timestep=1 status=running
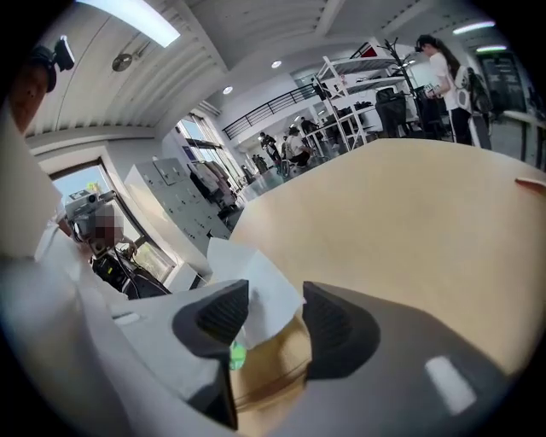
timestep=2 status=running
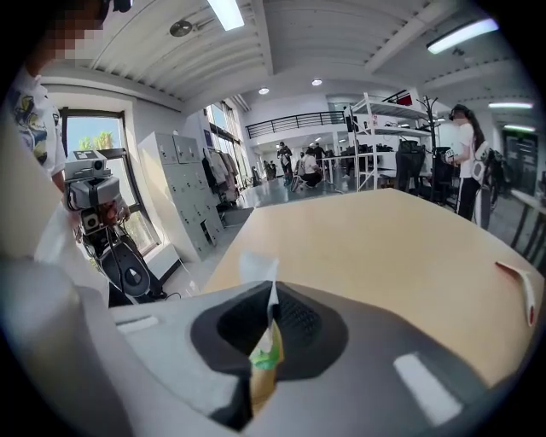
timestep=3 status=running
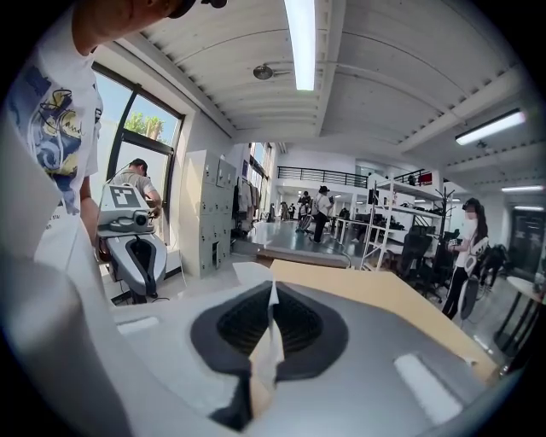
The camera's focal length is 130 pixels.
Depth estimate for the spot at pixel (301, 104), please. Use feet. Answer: 5.4ft
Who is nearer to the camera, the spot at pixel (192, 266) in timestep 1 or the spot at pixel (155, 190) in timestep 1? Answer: the spot at pixel (155, 190) in timestep 1
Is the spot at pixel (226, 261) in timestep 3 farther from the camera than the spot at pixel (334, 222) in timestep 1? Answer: yes
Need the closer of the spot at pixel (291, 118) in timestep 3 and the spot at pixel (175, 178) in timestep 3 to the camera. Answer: the spot at pixel (175, 178) in timestep 3
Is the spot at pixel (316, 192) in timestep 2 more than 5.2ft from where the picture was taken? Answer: yes
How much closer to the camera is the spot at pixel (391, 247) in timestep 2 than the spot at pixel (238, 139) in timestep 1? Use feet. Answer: 16.3ft
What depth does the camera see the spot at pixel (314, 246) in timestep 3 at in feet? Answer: 10.3ft
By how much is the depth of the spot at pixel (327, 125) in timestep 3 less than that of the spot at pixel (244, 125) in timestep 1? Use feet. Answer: 9.4ft
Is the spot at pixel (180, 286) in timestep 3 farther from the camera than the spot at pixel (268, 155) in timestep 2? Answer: no
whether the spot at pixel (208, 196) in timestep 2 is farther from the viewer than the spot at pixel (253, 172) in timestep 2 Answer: no
